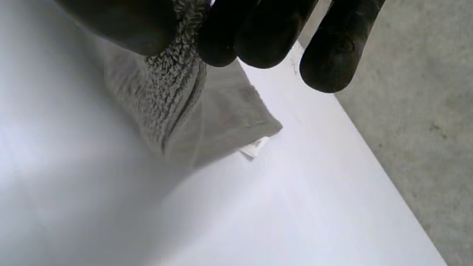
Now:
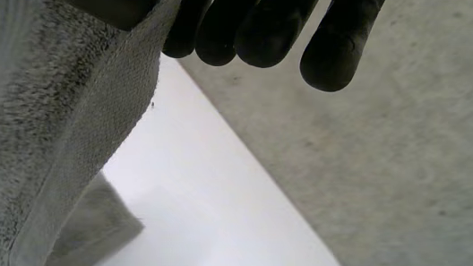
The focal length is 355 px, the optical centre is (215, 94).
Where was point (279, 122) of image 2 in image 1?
[399, 96]
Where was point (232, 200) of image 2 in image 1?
[332, 184]
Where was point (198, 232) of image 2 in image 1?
[292, 221]
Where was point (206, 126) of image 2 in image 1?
[307, 92]
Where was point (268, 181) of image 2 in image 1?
[374, 164]
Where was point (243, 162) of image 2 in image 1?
[346, 138]
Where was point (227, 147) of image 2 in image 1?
[330, 118]
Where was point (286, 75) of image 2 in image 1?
[417, 39]
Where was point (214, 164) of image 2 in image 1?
[314, 138]
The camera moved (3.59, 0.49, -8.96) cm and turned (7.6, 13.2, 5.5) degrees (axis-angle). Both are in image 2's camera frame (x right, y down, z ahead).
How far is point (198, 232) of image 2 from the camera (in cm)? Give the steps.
Match in image 1: (292, 221)
Lens distortion: small
Without the rotation = (292, 221) rotated by (-7.6, -13.2, -5.5) degrees = (225, 268)
Parallax in y = 268 - 232 = 36 px
Pixels from centre = 268 - 94 = 174 px
Depth = (focal length × move down - pixels from centre × move ahead) / parallax = (355 × 0.49 - 174 × (-8.96)) / 36 = (173.95 - (-1559.04)) / 36 = 1732.99 / 36 = 48.1 cm
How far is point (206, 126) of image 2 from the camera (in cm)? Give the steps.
Match in image 1: (307, 92)
Lens distortion: small
Without the rotation = (307, 92) rotated by (-7.6, -13.2, -5.5) degrees = (225, 134)
Parallax in x = 225 - 206 = 19 px
Pixels from centre = 225 - 215 = 10 px
Depth = (focal length × move right - pixels from centre × move ahead) / parallax = (355 × 3.59 - 10 × (-8.96)) / 19 = (1274.45 - (-89.6)) / 19 = 1364.05 / 19 = 71.8 cm
